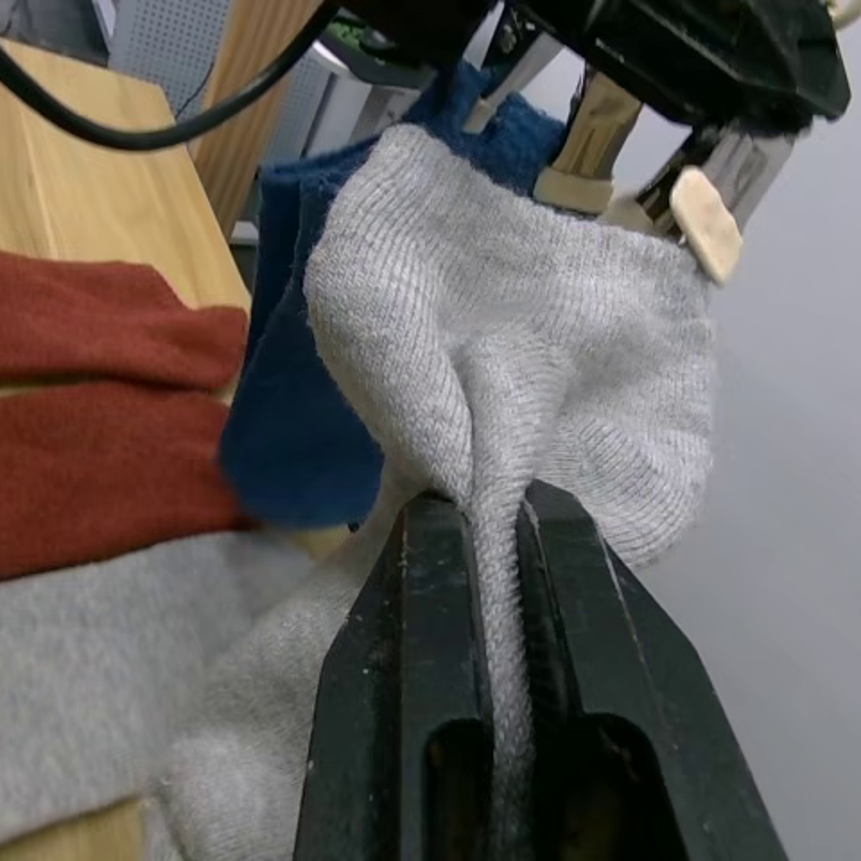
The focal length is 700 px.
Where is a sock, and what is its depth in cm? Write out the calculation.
Position in the image: (22, 704)
Opposite edges: (50, 575), (99, 806)
Span in the image = √((99 − 50)² + (806 − 575)²) = 236 px
True span ≈ 7.8 cm
Distance = focal length × true span / span in the image = 700 × 7.8 / 236 = 23.1 cm
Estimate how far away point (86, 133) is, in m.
0.18
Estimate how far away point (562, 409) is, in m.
0.11
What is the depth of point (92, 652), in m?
0.23
